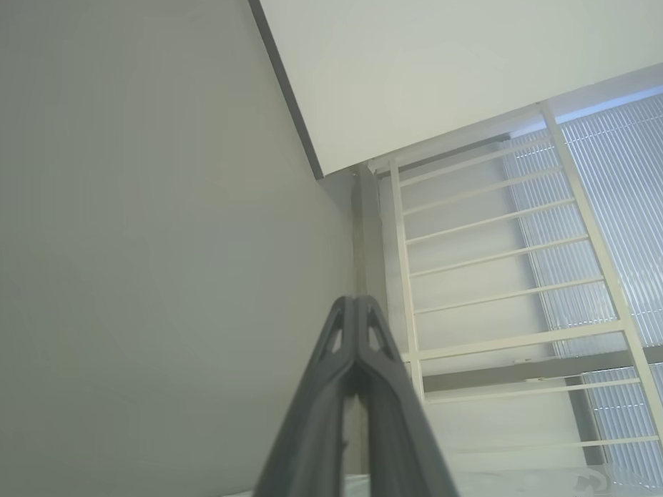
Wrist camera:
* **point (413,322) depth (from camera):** 138.8 cm.
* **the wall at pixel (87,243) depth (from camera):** 64.4 cm.
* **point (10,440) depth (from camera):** 48.3 cm.
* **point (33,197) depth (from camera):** 58.7 cm.
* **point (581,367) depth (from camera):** 107.8 cm.
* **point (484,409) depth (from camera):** 118.4 cm.
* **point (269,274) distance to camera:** 104.8 cm.
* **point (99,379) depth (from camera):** 60.1 cm.
